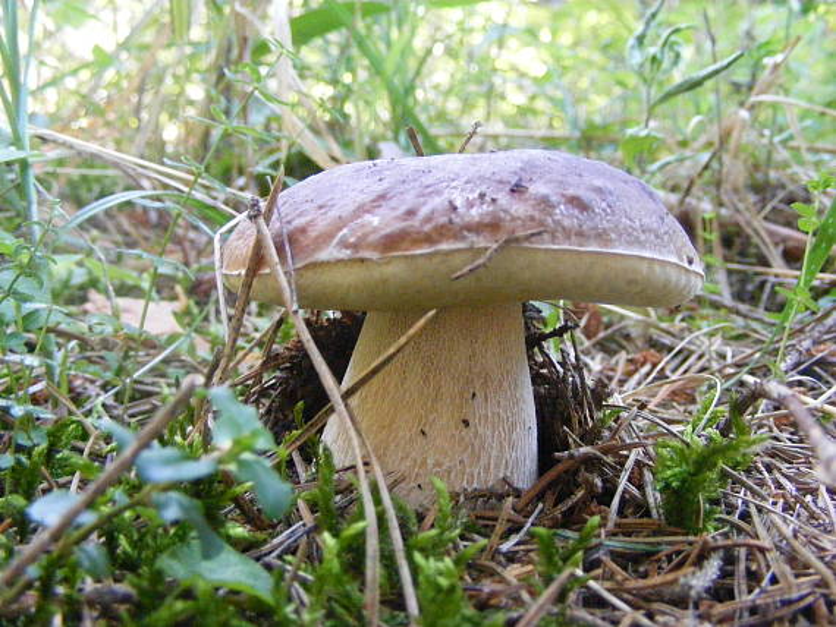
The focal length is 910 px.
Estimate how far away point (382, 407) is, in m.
0.22
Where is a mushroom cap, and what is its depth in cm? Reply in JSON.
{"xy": [478, 233], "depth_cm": 17.2}
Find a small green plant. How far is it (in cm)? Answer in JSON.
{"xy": [701, 466], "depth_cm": 18.9}
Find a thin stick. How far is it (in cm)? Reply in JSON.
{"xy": [357, 449], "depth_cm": 17.6}
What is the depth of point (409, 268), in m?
0.17
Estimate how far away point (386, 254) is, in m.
0.17
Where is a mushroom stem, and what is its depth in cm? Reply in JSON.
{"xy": [446, 400], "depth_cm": 21.4}
